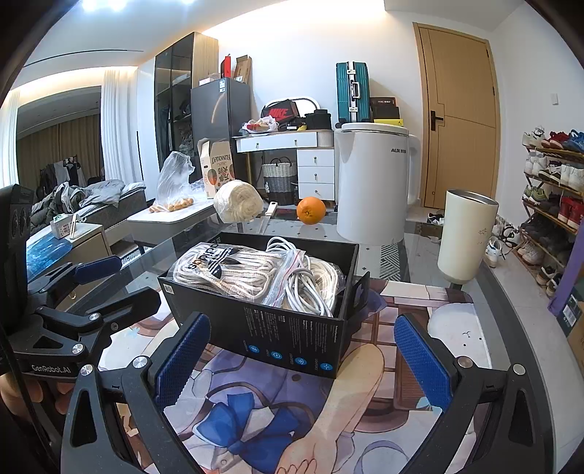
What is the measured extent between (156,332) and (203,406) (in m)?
0.119

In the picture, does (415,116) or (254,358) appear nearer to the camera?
(254,358)

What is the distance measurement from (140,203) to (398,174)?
2016mm

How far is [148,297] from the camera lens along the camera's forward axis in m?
0.114

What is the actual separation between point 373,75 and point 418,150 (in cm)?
205.3

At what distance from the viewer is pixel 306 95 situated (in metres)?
1.966

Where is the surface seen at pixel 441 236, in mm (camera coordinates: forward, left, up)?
(440, -315, 37)

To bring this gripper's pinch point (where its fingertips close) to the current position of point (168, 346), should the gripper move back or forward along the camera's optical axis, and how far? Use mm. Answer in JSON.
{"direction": "back", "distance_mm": 56}

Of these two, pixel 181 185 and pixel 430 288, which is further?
pixel 181 185

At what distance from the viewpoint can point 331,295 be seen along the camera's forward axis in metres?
0.200

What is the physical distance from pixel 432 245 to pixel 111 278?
0.645m

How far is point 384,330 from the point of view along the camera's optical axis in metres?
0.217

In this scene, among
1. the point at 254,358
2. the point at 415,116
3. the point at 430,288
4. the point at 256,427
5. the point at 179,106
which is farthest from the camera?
the point at 179,106

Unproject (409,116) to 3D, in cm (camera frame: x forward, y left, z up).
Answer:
(175.7, -107.3, 137.3)

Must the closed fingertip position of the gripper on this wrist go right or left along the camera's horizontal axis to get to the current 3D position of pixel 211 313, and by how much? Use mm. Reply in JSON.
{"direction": "left", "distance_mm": 79}

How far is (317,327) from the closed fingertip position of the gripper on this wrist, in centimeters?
2.2

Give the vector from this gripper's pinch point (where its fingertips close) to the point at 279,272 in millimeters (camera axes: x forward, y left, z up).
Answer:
(66, 22, 19)

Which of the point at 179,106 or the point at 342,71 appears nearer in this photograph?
the point at 342,71

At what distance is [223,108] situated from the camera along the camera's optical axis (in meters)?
1.825

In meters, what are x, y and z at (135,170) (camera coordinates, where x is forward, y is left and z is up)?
(2.596, 2.604, 1.276)

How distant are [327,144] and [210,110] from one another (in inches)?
51.64

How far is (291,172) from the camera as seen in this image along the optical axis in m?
2.076

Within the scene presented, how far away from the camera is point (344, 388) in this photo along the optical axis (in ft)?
0.528

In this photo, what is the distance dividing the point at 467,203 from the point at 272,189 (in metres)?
2.159

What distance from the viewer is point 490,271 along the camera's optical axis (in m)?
0.298

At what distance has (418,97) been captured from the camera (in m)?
1.618

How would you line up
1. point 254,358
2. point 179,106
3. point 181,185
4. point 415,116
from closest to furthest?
point 254,358, point 181,185, point 415,116, point 179,106
